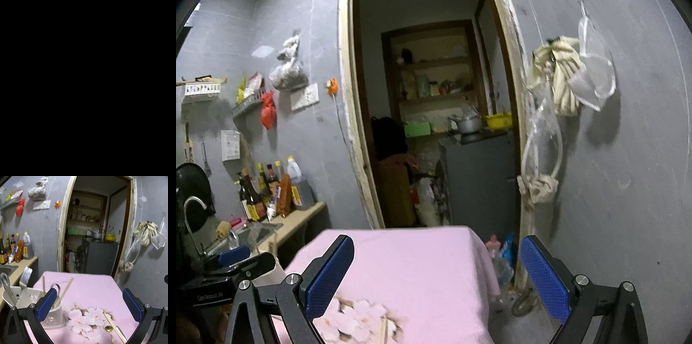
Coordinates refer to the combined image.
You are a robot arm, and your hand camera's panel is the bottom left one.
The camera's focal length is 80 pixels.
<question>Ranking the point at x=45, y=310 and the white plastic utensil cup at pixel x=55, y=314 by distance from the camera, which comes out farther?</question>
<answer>the white plastic utensil cup at pixel x=55, y=314</answer>
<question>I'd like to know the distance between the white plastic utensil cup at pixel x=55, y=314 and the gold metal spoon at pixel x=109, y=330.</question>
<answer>18.9cm</answer>
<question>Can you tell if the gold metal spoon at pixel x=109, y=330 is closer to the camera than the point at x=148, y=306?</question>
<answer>no</answer>
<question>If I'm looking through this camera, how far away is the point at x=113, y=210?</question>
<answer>137.6cm</answer>
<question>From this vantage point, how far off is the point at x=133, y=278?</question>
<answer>78.5cm</answer>
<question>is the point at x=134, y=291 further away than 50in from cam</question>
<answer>no</answer>
